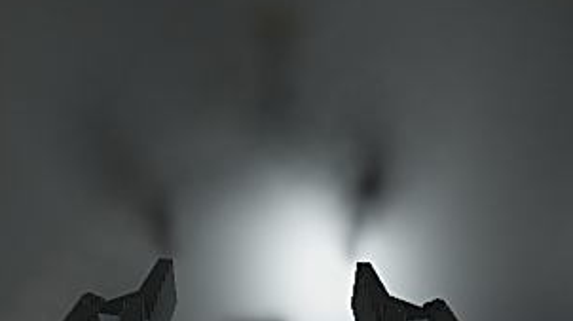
Question: Fingertips: closer than 0.038 m to the spot at [376, 198]?
A. No
B. Yes
Answer: A

